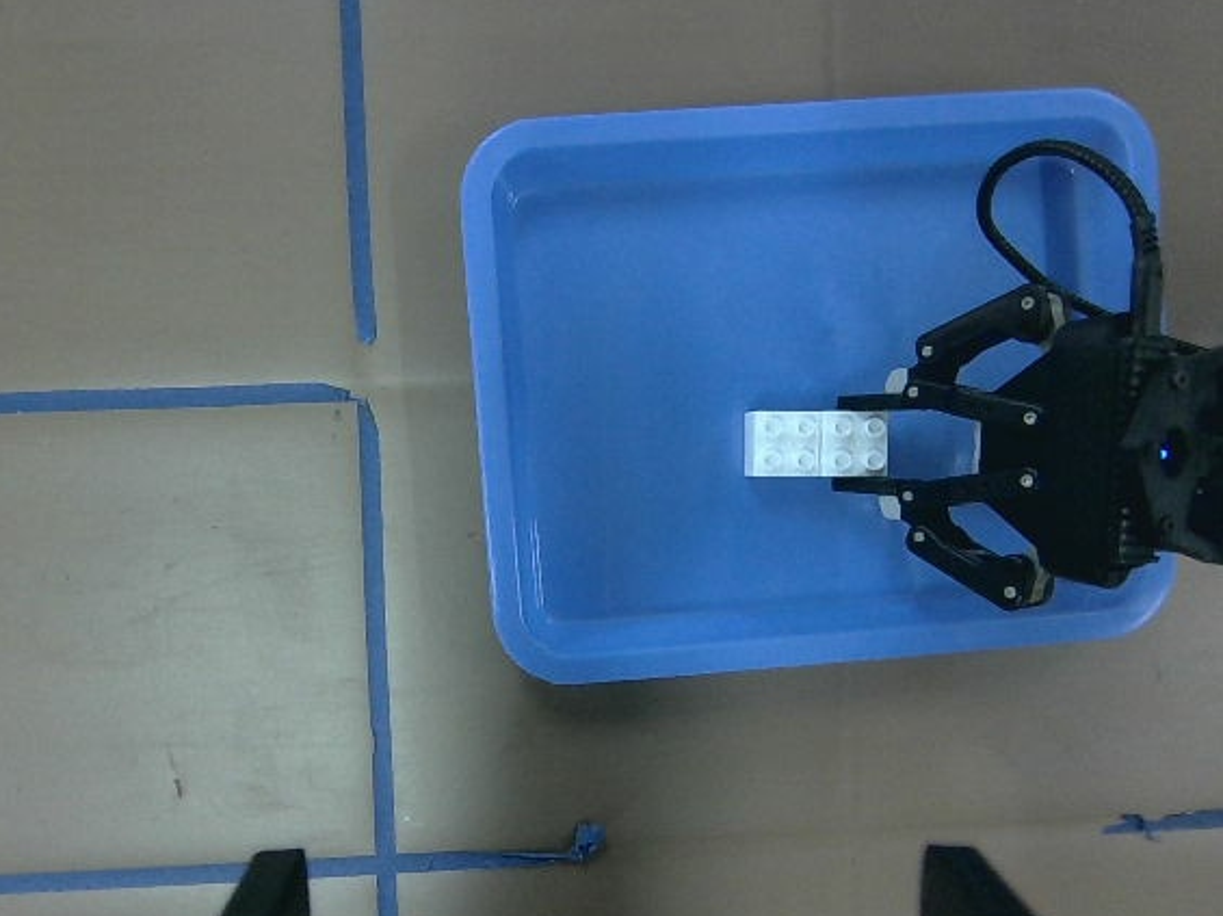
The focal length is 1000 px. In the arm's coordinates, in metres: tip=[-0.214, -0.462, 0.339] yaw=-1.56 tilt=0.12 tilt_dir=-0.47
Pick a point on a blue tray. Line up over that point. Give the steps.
Blue tray: at (682, 271)
Where the gripper would land: (536, 610)
Gap right in the picture ≈ 0.076 m
Gap up in the picture ≈ 0.166 m
Picture right, in the arm's axes = (cos(yaw), sin(yaw)) = (cos(-1.56), sin(-1.56)) = (0.011, -1.000)
Picture up, in the arm's axes = (-sin(yaw), cos(yaw)) = (1.000, 0.011)
Move = gap right * picture right + gap up * picture up = 0.076 * (0.011, -1.000) + 0.166 * (1.000, 0.011) = (0.167, -0.074) m
Goal = tip + move = (-0.214, -0.462) + (0.167, -0.074) = (-0.047, -0.536) m
Distance to move = sqrt(0.167^2 + (-0.074)^2) = 0.183 m
Already lined up (within 0.02 m)? 0.183 >= 0.02, so no
